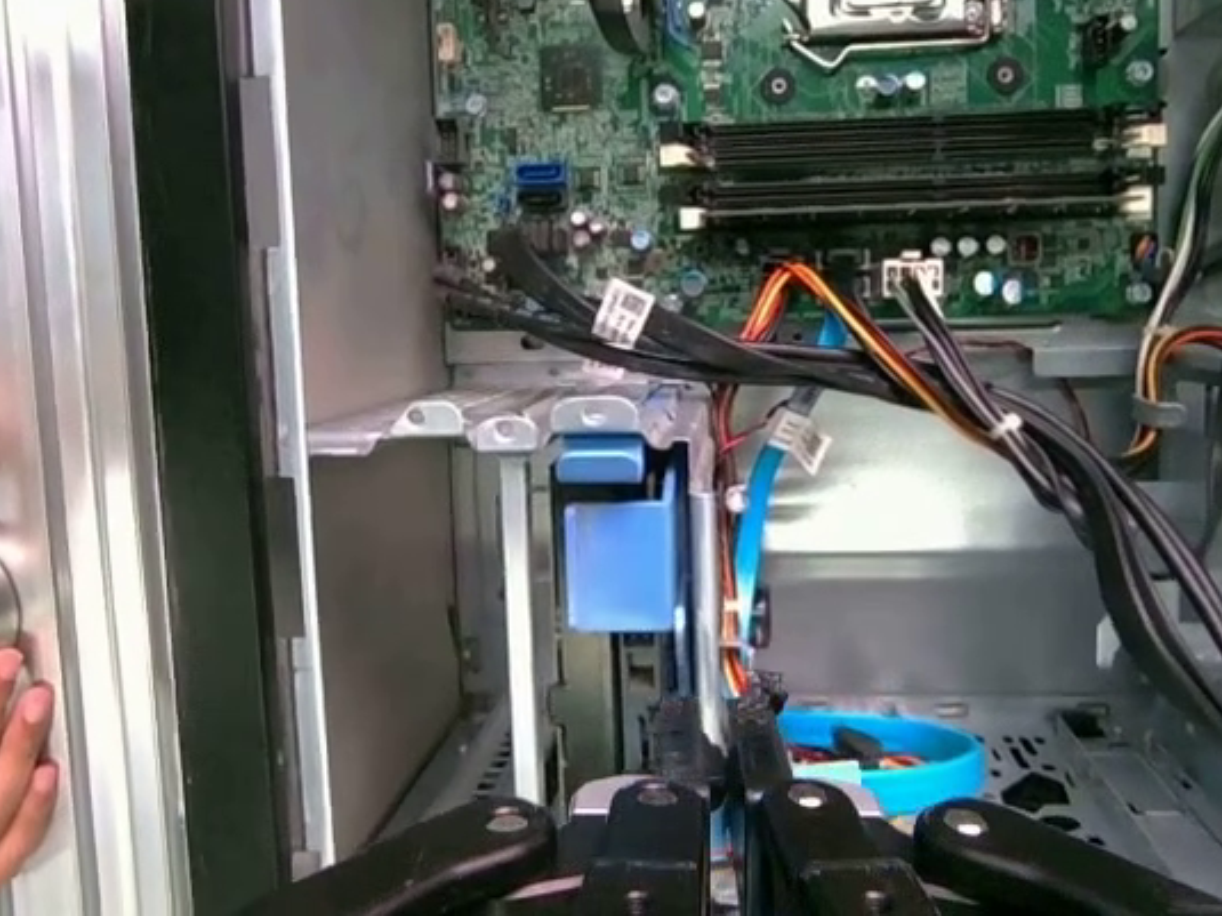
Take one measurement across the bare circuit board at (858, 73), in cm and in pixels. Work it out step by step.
Actual size ≈ 24.2 cm
Endpoints: (437, 73), (1156, 73)
Apparent size = 1156 − 437 = 719 px
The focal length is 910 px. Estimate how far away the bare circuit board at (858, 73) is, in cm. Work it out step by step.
Depth = focal length × actual size ÷ apparent size = 910 × 24.2 ÷ 719 = 30.6 cm
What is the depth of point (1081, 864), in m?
0.100
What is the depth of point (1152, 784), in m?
0.290
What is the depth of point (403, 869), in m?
0.097
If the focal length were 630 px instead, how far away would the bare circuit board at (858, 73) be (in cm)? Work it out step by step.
Depth = focal length × actual size ÷ apparent size = 630 × 24.2 ÷ 719 = 21.2 cm
